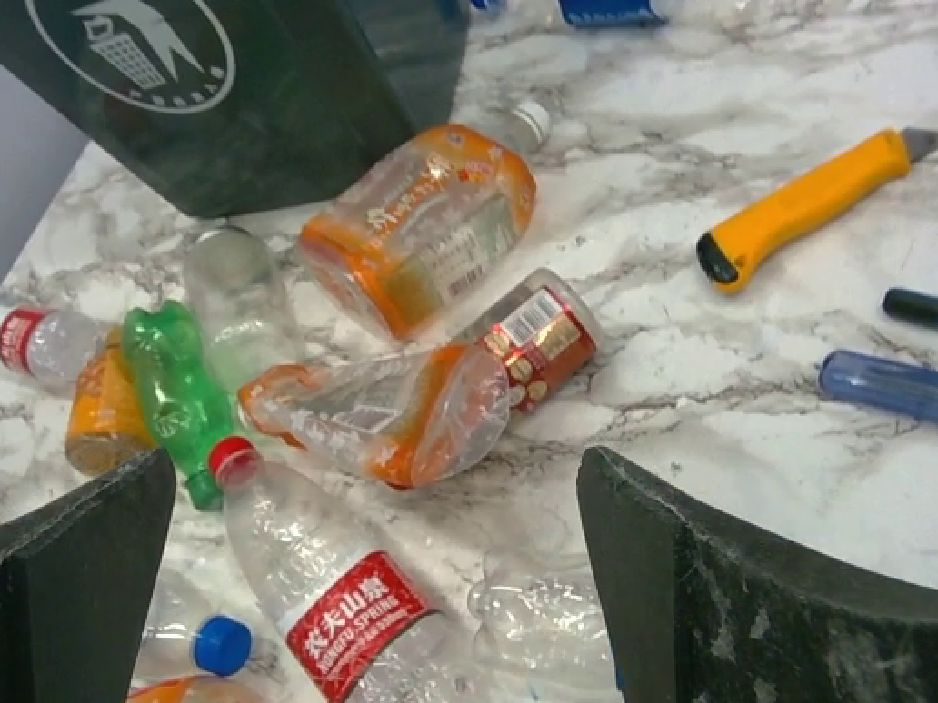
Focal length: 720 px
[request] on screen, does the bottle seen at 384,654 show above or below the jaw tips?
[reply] In the picture, the bottle seen at 384,654 is below the jaw tips.
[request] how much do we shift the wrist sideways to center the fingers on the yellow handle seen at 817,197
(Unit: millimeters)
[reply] My estimate is 232 mm right.
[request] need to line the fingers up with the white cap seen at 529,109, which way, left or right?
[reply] I'd say right.
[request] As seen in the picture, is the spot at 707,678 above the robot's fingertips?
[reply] No.
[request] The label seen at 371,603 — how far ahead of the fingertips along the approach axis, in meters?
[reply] Roughly 0.06 m ahead of the tips.
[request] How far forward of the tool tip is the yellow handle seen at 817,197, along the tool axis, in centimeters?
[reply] It's 24 cm.
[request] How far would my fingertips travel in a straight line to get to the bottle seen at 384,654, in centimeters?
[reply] It's 22 cm.
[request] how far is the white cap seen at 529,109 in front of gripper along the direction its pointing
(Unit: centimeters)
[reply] Approx. 38 cm.
